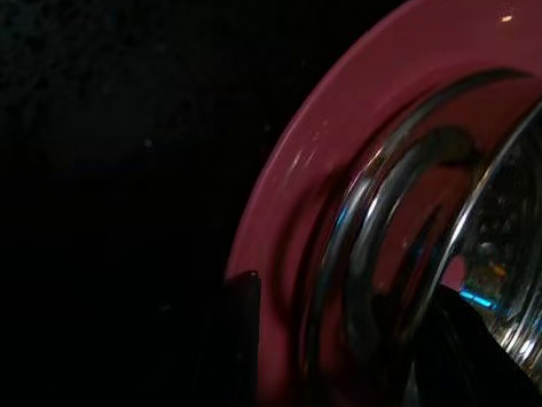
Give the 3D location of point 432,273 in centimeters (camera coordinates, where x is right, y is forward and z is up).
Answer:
(3.2, 8.9, -1.4)

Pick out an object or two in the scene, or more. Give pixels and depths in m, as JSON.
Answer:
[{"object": "pink plate", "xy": [306, 155], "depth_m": 0.120}]

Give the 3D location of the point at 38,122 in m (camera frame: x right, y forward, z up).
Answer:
(-0.046, 0.095, 0.016)

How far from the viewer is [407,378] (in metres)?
0.096

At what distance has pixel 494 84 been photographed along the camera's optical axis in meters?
0.130

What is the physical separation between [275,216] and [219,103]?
0.103ft

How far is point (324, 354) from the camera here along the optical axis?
12.6cm

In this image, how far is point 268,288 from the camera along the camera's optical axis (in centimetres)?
12.1

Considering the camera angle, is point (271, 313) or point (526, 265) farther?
point (526, 265)

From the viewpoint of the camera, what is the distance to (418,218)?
10.6cm

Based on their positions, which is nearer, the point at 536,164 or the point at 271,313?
the point at 271,313

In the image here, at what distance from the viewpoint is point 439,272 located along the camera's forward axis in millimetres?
88

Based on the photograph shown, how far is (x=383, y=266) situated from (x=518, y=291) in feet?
0.316

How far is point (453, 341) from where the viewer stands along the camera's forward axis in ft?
0.258

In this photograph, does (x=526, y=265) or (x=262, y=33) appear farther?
(x=526, y=265)

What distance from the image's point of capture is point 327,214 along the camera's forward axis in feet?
0.394

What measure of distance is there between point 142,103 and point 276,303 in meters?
0.061
